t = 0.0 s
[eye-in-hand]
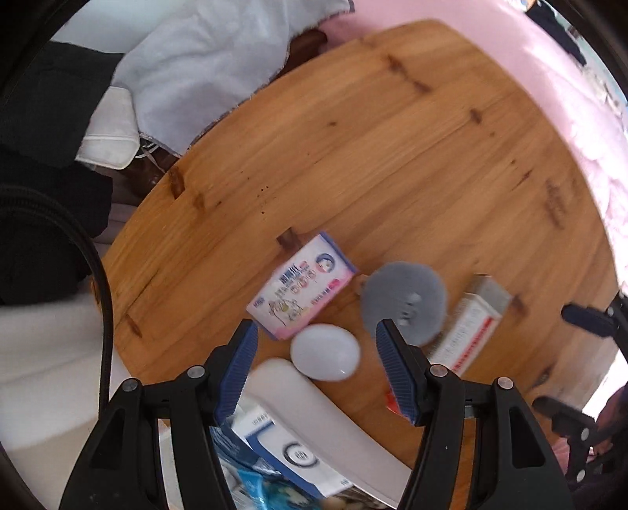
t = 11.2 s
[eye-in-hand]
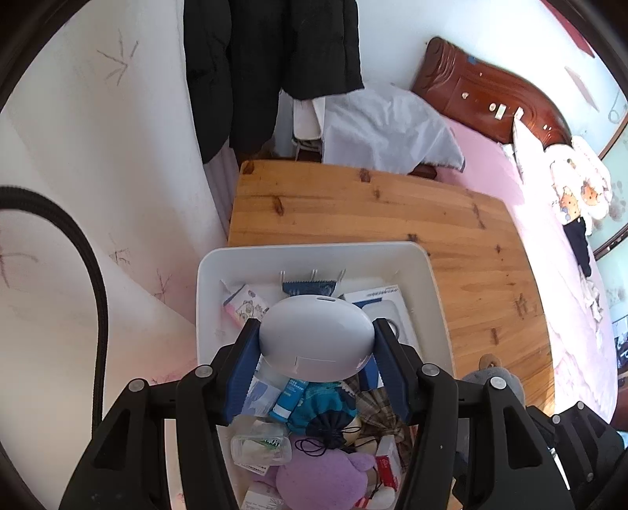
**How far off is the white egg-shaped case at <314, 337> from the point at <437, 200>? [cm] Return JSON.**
{"answer_cm": 43}

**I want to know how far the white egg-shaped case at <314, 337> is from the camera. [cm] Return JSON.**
{"answer_cm": 10}

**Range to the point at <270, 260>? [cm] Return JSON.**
{"answer_cm": 24}

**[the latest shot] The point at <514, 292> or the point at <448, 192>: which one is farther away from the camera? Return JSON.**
{"answer": "point at <448, 192>"}

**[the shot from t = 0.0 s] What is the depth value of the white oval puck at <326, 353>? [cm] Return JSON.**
{"answer_cm": 16}

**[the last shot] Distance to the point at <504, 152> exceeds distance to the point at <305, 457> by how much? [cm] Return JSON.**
{"answer_cm": 72}

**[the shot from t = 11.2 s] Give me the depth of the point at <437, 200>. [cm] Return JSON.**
{"answer_cm": 42}

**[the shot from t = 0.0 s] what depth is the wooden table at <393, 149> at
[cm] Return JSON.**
{"answer_cm": 16}

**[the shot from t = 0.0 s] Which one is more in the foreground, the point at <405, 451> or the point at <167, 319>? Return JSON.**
{"answer": "point at <405, 451>"}

